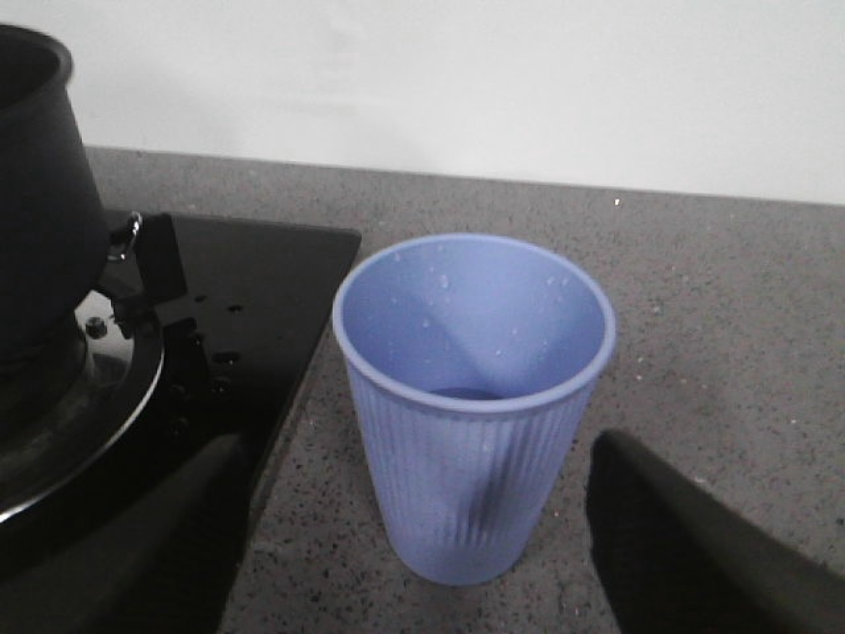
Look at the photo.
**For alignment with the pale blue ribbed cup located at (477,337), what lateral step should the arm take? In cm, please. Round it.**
right 2 centimeters

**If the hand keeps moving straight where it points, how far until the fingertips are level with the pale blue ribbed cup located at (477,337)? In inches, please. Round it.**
approx. 5 inches

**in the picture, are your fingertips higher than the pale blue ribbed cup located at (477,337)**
no

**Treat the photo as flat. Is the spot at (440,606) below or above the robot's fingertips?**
below

